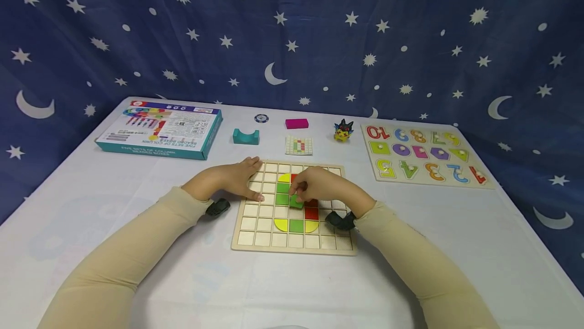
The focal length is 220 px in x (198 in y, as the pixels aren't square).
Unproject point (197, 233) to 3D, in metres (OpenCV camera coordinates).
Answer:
(-0.166, 0.133, 0.382)

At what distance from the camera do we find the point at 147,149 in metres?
0.470

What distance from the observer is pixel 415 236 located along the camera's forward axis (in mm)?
315

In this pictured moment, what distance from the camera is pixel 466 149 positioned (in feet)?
2.010

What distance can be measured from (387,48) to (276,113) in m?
0.328

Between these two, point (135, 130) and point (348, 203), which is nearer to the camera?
point (348, 203)

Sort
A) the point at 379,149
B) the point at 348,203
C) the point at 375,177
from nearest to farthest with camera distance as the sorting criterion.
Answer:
1. the point at 348,203
2. the point at 375,177
3. the point at 379,149

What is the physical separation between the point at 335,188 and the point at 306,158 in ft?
0.650

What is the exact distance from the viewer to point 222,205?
39.8 cm

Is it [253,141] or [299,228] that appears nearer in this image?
[299,228]

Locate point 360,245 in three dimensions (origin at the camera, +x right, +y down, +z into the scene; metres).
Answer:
(0.125, 0.162, 0.396)

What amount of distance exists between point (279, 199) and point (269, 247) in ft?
0.332

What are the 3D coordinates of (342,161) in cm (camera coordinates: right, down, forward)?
(12.4, -0.9, 53.5)

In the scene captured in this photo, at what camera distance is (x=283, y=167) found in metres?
0.501

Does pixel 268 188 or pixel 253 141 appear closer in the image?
pixel 268 188

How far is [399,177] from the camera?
51.8 centimetres

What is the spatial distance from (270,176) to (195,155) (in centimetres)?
17.3

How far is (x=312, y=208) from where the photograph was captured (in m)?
0.433

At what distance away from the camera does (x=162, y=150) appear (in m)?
0.474

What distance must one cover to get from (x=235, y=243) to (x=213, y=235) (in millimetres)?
43

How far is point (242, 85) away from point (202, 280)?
0.502 meters

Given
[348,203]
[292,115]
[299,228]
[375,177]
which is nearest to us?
[348,203]

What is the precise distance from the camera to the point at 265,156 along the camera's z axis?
0.519 meters
